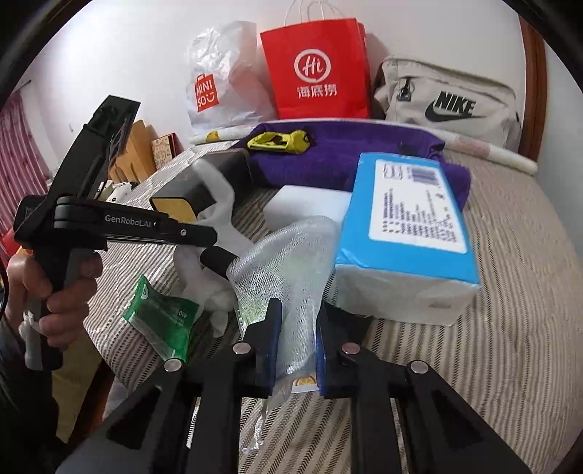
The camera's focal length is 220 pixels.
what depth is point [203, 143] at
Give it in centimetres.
Point [203, 143] sits about 55.0 cm away.

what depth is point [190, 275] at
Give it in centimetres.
Point [190, 275] sits about 17.6 cm away.

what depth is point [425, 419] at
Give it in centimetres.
Point [425, 419] sits about 3.9 cm away.

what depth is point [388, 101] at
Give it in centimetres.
Point [388, 101] sits about 39.2 cm away.

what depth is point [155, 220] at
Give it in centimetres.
Point [155, 220] sits about 12.8 cm away.

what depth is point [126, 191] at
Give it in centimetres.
Point [126, 191] sits about 98.2 cm away.

